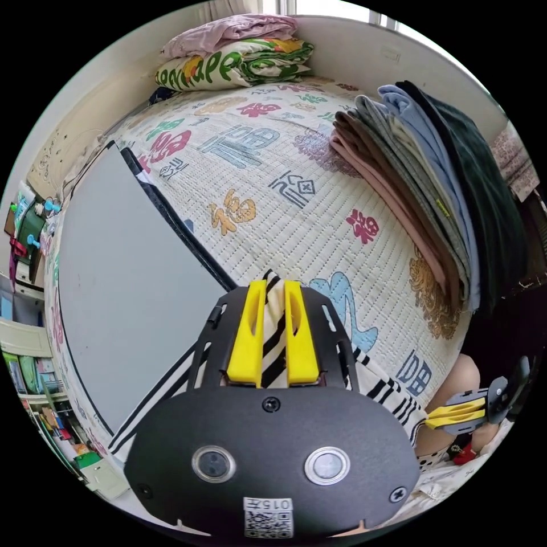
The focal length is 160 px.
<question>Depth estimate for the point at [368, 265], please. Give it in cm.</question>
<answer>15 centimeters</answer>
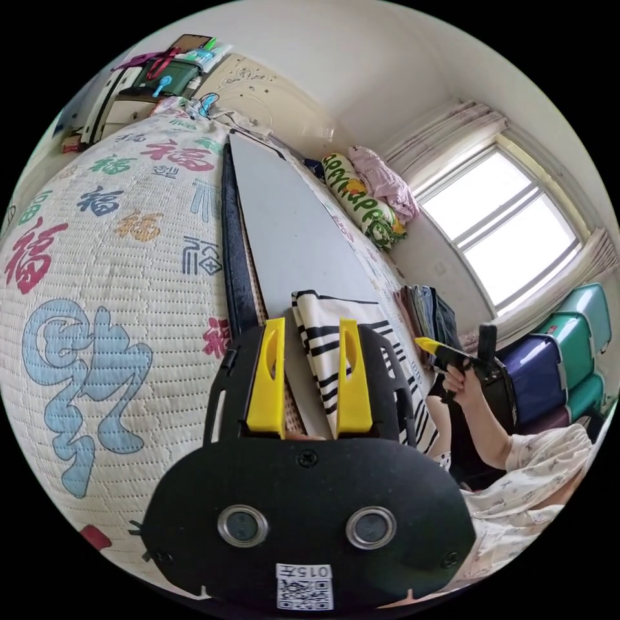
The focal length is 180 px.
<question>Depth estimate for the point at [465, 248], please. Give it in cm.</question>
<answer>155 centimeters</answer>
